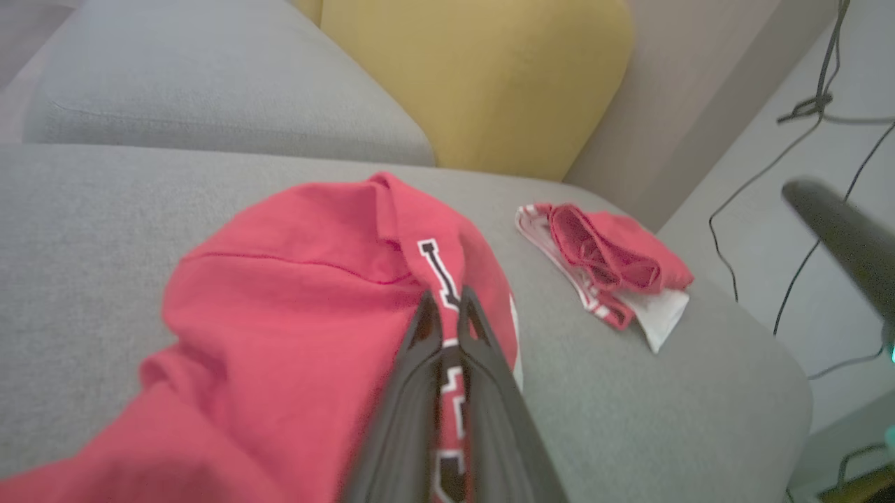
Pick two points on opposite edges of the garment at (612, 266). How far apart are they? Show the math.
True size: about 19.4 cm
Opposite edges: (537, 204), (678, 320)
Size in the image = sqrt((678 - 537)^2 + (320 - 204)^2) = 183 px
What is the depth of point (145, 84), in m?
0.40
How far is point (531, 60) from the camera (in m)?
0.55
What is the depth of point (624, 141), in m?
0.70
